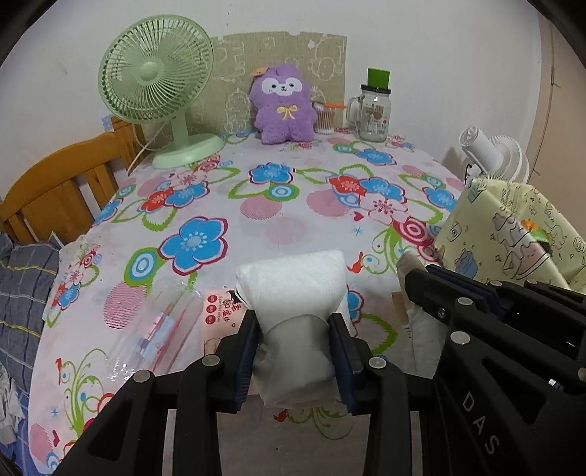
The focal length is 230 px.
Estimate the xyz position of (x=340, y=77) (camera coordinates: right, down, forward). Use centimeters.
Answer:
(12.8, -43.9, 51.7)

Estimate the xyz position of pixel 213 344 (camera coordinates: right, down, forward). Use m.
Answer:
(-0.058, 0.076, 0.148)

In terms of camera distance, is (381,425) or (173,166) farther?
(173,166)

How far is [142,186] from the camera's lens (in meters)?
0.369

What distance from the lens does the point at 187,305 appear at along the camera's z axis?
176mm

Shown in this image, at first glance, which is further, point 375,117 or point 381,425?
point 375,117

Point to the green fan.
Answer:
(156, 71)

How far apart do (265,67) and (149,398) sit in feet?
2.023

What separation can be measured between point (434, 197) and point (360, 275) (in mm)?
225

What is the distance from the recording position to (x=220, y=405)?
5.7cm

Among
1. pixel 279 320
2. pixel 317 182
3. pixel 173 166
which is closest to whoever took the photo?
pixel 279 320

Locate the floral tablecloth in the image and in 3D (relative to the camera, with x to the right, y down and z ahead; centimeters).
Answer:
(289, 227), at (-0.4, -1.1, 26.1)

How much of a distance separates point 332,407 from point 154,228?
0.283 metres

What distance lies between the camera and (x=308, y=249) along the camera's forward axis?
9.24 inches

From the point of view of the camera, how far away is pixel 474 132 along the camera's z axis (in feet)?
1.700

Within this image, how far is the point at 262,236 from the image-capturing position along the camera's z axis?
0.252 m

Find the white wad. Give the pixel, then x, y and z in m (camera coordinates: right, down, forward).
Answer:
[295, 295], at (0.001, 0.027, 0.109)

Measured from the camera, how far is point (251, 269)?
0.123 meters

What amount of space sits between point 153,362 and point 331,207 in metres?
0.254

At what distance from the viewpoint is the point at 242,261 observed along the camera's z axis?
224 mm
